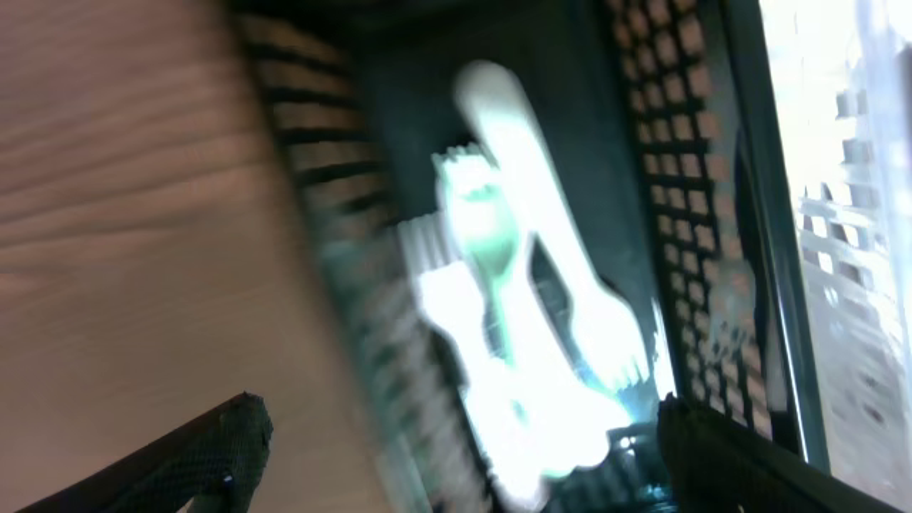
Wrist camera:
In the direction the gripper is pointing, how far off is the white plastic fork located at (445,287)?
0.123 metres
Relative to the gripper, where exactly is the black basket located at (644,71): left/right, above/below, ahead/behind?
0.078 metres to the right, 0.057 metres up, 0.136 metres forward
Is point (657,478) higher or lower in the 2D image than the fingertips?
lower
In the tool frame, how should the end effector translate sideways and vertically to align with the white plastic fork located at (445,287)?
0.007 metres to the left, 0.038 metres down
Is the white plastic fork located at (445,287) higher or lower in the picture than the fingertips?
higher
